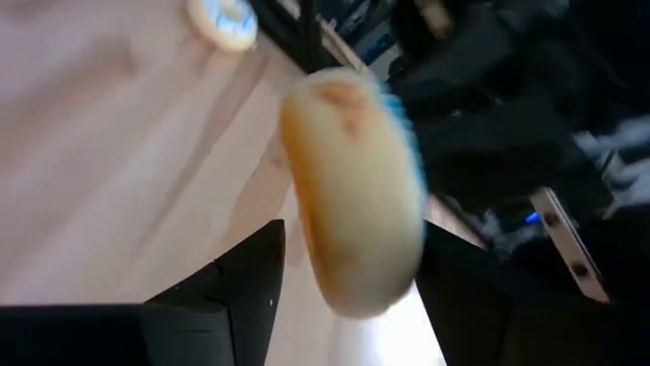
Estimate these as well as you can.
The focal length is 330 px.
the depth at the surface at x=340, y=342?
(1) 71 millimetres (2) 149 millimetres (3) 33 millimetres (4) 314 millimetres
(4)
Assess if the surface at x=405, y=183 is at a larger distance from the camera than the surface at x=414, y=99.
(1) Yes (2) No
(2)
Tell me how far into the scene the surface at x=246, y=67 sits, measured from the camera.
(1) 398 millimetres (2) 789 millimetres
(1)
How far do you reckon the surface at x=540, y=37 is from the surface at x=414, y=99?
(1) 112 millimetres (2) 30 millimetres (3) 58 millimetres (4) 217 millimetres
(3)
